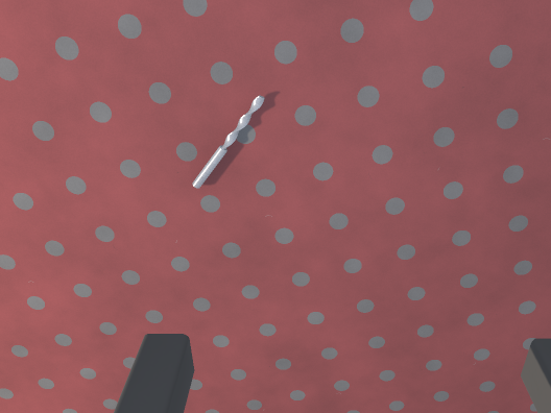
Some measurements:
The estimated distance from the surface at column 401, row 198 to the surface at column 16, row 305 is 30.5 centimetres.
The straight-line distance between the surface at column 451, row 371 and the surface at column 115, row 14 is 37.2 centimetres.
Of the surface at column 401, row 198 and the surface at column 451, row 371, the one with the larger depth is the surface at column 451, row 371.
